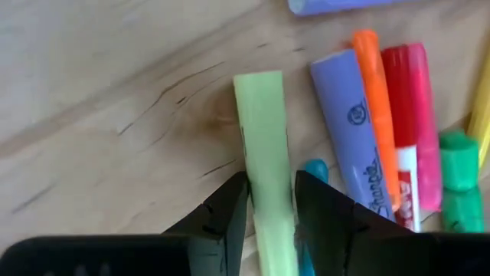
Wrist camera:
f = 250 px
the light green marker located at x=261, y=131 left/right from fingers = 6 millimetres to the left
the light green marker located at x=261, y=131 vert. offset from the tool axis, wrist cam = 25 millimetres up
